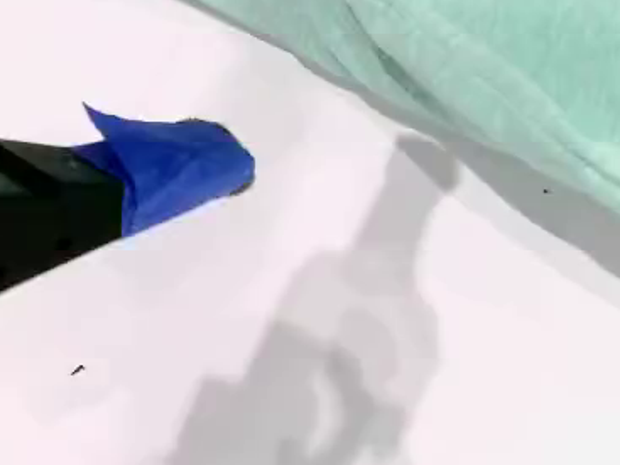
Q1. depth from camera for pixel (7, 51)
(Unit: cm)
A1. 23.0 cm

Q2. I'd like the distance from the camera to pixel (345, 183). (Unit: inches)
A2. 6.2 in

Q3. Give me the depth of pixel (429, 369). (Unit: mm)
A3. 144 mm

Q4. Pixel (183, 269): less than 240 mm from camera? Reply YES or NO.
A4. YES

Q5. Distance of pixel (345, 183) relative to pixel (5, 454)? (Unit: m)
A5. 0.127 m

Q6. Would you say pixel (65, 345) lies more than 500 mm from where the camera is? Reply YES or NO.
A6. NO

